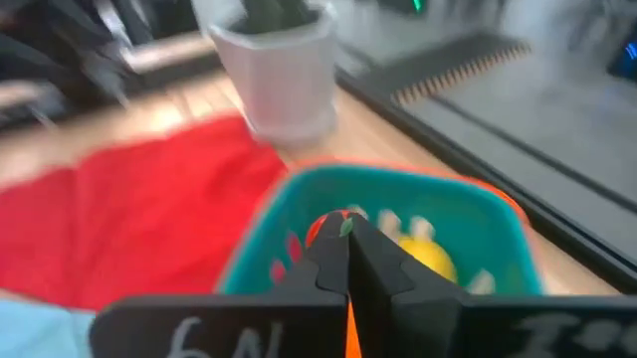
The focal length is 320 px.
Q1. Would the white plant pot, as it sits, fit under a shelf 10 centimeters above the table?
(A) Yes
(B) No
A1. B

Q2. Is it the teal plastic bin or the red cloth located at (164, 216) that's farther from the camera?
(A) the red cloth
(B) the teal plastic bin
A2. A

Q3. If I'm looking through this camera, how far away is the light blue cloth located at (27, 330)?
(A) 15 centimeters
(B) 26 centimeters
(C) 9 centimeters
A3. B

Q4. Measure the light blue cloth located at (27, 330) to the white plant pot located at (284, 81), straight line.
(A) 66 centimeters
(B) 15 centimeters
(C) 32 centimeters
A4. C

